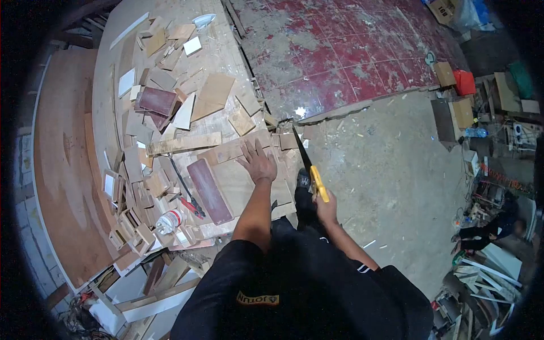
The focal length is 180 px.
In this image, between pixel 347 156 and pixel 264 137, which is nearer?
pixel 264 137

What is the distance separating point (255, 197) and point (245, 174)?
0.567 feet

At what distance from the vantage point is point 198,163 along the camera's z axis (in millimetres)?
641

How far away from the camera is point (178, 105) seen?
2.033ft

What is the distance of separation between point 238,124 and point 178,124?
26.8 centimetres

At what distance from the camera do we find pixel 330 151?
1359mm

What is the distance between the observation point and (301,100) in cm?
117.3

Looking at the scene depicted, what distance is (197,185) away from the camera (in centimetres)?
65.1

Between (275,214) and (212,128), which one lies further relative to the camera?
(275,214)

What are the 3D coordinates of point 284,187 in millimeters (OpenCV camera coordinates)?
(13, 43, 679)

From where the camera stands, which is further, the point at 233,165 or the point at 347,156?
the point at 347,156

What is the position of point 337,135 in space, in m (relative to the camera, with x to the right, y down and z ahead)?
(0.451, -0.324, 1.337)

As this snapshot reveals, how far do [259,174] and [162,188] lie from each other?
43.5 centimetres

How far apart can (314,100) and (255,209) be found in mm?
1023

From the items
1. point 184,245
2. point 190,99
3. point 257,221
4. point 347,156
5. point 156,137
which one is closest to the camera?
point 257,221

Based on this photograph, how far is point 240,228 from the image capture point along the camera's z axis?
369 millimetres

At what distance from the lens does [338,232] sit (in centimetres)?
49.2

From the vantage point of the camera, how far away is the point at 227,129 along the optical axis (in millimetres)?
654

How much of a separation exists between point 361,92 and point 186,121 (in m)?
1.207

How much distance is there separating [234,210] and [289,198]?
8.87 inches

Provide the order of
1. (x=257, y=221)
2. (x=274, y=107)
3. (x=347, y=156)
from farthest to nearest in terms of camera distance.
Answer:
(x=347, y=156)
(x=274, y=107)
(x=257, y=221)

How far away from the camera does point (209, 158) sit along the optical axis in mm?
642

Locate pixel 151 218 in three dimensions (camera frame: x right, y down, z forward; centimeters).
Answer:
(-68.2, 22.6, 71.1)
